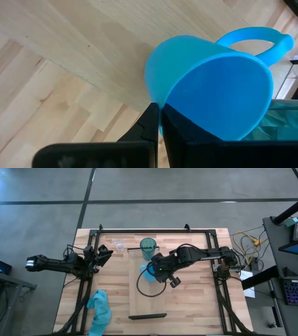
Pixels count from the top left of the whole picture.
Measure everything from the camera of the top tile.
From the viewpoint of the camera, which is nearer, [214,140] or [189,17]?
[214,140]

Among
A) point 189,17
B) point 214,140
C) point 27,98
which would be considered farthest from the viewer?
point 27,98

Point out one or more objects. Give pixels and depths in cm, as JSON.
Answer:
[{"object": "handle", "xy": [260, 34], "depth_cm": 13.8}, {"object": "shelf board", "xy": [94, 56], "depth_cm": 17.7}]

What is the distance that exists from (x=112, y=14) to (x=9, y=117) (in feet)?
0.95

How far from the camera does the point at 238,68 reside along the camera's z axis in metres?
0.13

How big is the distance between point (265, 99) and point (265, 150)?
10.6 cm

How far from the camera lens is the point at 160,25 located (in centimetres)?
19.5

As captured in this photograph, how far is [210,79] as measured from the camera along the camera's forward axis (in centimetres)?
15.3

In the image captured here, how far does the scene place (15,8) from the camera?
0.512ft

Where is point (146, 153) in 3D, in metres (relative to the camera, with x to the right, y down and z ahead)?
(-0.001, 0.016, 0.035)

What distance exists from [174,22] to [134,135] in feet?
0.58

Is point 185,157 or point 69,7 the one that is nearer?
point 185,157

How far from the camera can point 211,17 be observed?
0.697ft

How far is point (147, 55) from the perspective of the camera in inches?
7.62

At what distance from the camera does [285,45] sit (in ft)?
0.41

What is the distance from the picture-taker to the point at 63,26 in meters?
0.17

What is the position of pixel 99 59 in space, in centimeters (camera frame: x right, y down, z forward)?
(-5.7, -2.8, 17.9)

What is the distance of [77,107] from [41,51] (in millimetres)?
175
